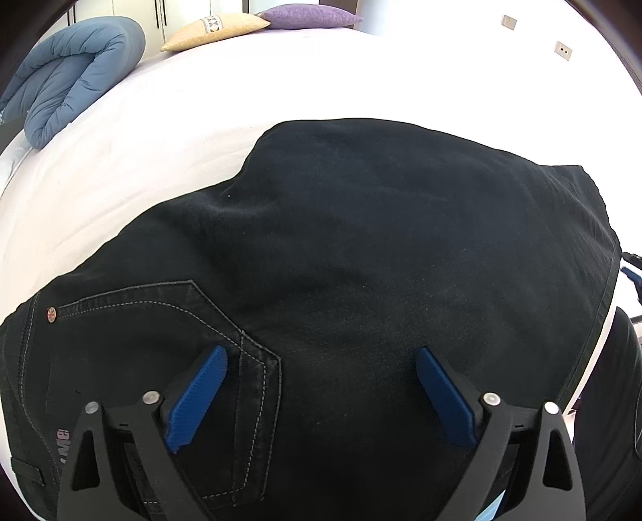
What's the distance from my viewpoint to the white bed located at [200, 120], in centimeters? 18.9 centimeters
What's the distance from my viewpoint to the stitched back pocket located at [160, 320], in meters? 0.099 meters
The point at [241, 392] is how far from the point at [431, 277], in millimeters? 98 millimeters
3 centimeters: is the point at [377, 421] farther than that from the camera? Yes
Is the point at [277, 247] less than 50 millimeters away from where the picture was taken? No
